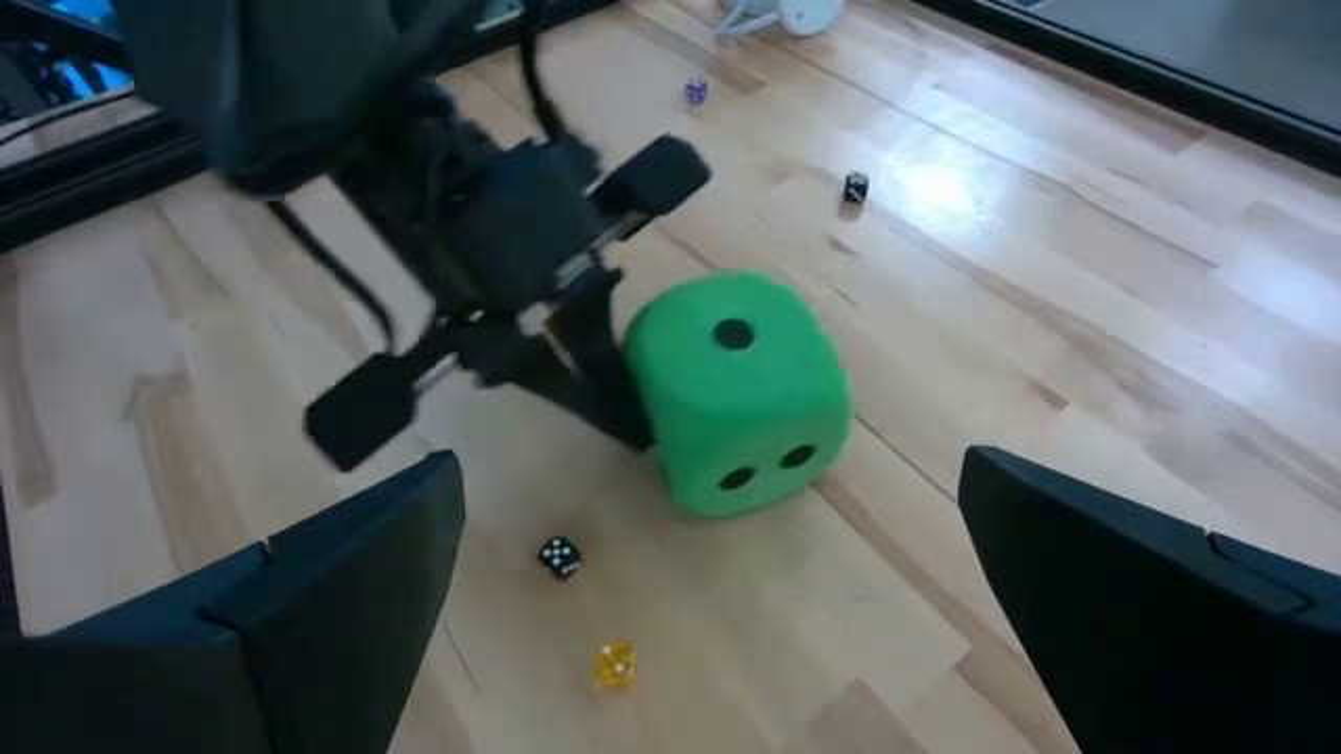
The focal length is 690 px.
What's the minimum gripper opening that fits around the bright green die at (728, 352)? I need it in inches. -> 3.0 in
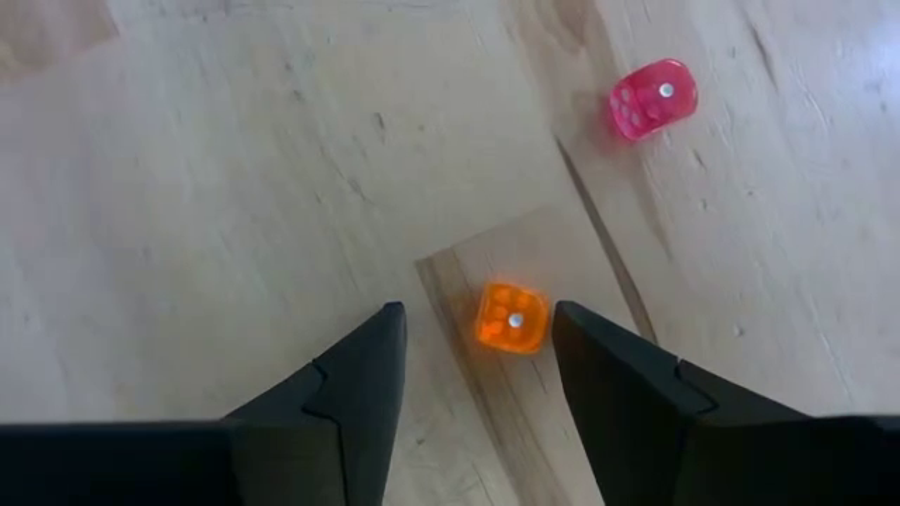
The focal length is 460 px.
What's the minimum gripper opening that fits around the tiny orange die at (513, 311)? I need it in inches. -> 0.6 in
